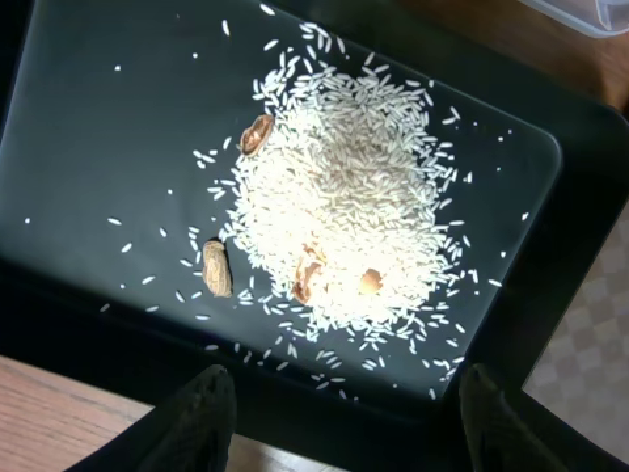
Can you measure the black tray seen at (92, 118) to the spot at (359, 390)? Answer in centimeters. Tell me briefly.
Around 18.6 centimeters, point to point.
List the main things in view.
Rice grains, brown shell-like pieces, dark tray, clear plastic container, gripper fingers, wooden surface
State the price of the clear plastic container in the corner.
Can't tell from the photo.
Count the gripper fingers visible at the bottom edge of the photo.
There are two gripper fingers visible.
